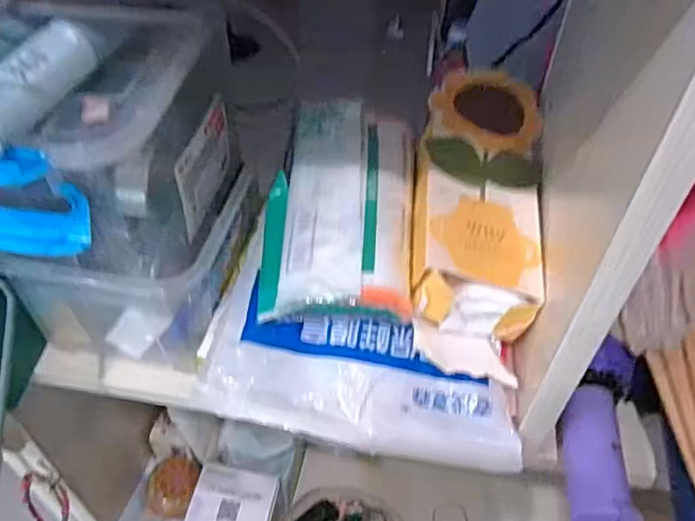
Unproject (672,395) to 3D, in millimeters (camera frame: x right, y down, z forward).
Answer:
(195, 83, 360)

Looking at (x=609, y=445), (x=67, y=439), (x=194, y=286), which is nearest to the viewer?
(x=609, y=445)

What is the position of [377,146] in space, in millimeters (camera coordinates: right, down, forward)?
(20, -81, 427)

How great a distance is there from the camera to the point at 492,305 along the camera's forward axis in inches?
14.28

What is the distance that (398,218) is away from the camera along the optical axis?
39.9cm

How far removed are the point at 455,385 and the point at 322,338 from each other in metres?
0.09

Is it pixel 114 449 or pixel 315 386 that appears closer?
pixel 315 386

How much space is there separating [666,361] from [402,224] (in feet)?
0.61

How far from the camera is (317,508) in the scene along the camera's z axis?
2.367 ft

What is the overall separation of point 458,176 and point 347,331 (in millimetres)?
128

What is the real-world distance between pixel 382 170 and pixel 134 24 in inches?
7.21

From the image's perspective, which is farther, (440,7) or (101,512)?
(101,512)

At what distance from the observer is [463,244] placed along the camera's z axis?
37.0 centimetres

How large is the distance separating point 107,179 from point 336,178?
0.519 ft

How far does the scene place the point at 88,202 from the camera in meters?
0.30

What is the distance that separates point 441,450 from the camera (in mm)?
357

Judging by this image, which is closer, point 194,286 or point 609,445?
point 609,445

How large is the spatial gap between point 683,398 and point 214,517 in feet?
1.58

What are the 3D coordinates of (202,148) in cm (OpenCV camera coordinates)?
(-9.7, -7.3, 37.9)

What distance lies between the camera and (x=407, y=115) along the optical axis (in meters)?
0.48

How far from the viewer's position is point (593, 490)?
0.34 m

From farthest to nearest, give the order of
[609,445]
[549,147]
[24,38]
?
[549,147] → [609,445] → [24,38]

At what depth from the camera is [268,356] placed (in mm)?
374
